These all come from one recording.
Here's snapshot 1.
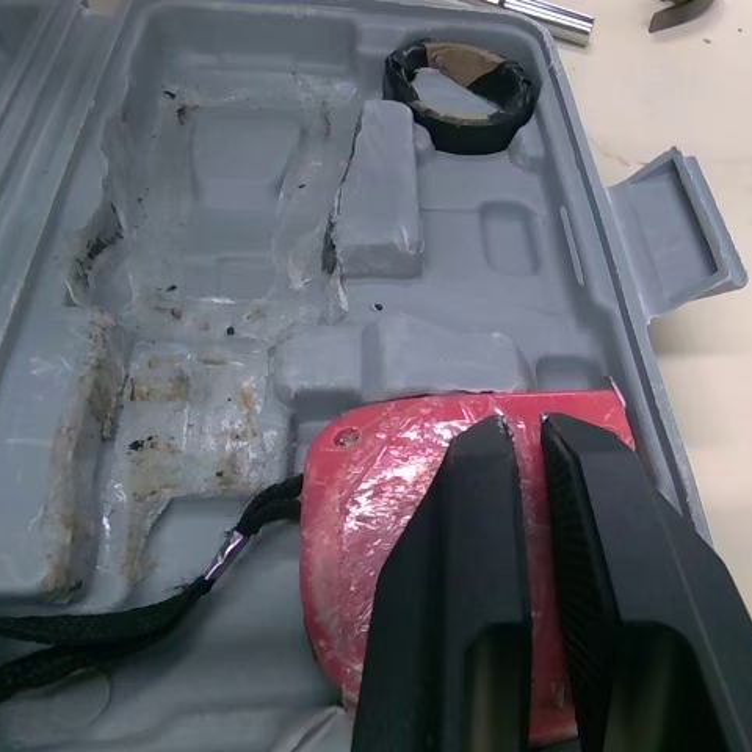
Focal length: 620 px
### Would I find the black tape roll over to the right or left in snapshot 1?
right

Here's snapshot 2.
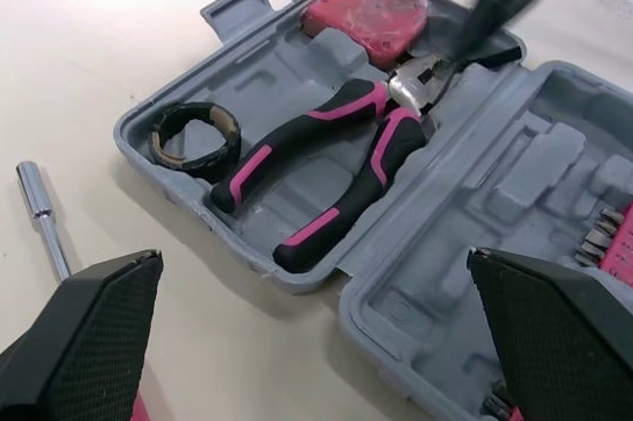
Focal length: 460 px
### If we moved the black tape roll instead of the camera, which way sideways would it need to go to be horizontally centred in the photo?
right

